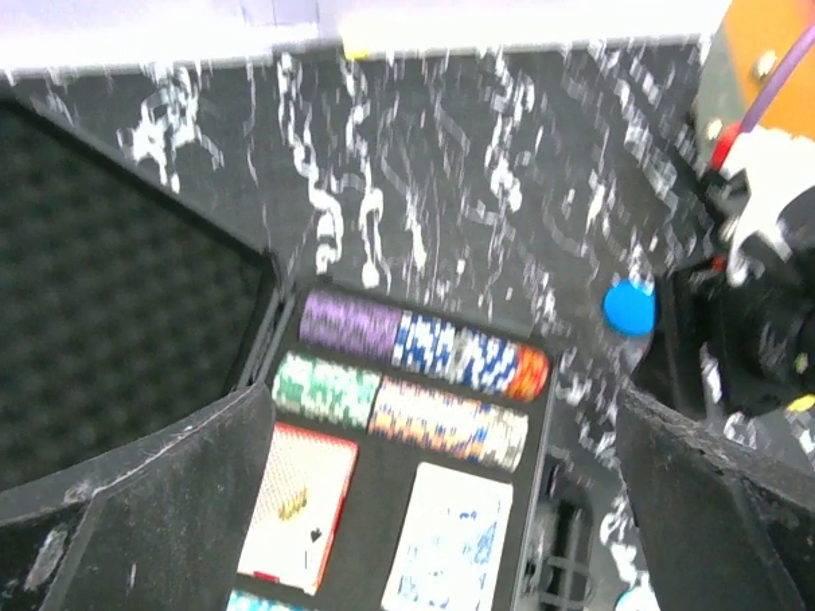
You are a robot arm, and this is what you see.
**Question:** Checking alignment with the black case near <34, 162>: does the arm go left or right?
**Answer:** Left

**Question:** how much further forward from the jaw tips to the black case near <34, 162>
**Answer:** Approximately 8.1 in

